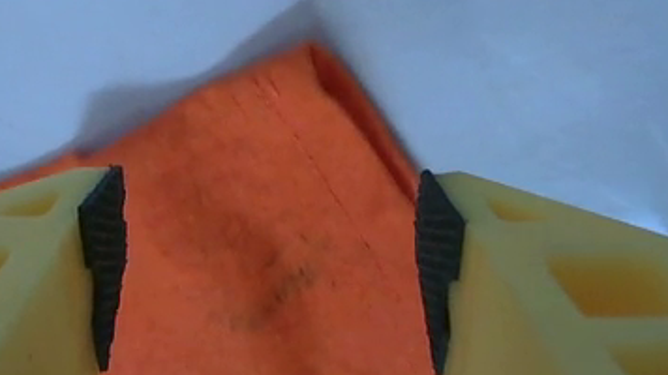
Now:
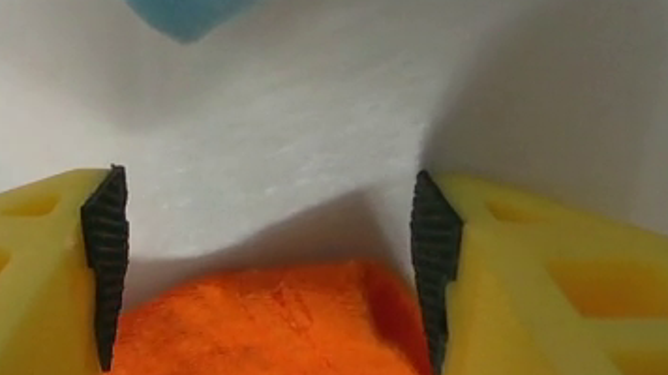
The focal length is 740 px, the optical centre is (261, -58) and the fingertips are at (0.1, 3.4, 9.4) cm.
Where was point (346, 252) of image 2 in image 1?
[301, 34]
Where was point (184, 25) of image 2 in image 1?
out of view
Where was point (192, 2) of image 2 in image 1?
out of view
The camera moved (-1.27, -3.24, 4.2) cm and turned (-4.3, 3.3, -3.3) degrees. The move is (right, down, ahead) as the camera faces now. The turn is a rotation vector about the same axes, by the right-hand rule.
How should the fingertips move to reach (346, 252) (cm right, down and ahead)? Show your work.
Match in image 1: (301, 34)
Lens distortion: small
Without the rotation = (301, 34) rotated by (4.3, -3.3, 3.3) degrees = (254, -21)
Disparity in y = -21 - 252 = -273 px
Pixels from centre = -21 - (-58) = 37 px
Depth = (focal length × move down - pixels from centre × move ahead) / disparity = (740 × (-3.24) - 37 × 4.2) / (-273) = (-2397.6 - 155.4) / (-273) = -2553 / (-273) = 9.4 cm
Right of the camera = (x - centre x) × depth / focal length = (346 - 261) × 9.4 / 740 = 1.1 cm
Down from the camera = (y - centre y) × depth / focal length = (252 - (-58)) × 9.4 / 740 = 3.9 cm
Offset = (right, down, depth) - fingertips = (1.1, 3.9, 9.4) - (0.1, 3.4, 9.4) = (1.0, 0.5, 0.0) cm
Between the fingers? yes
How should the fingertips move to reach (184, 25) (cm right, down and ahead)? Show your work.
Match in image 1: out of view, so can't triangulate
Estimated depth ≈ 7.5 cm
Right of the camera = (x - centre x) × depth / focal length = (184 - 261) × 7.5 / 740 = -0.8 cm
Down from the camera = (y - centre y) × depth / focal length = (25 - (-58)) × 7.5 / 740 = 0.8 cm
Offset = (right, down, depth) - fingertips = (-0.8, 0.8, 7.5) - (0.1, 3.4, 9.4) = (-0.9, -2.6, -1.9) cm
Between the fingers? no
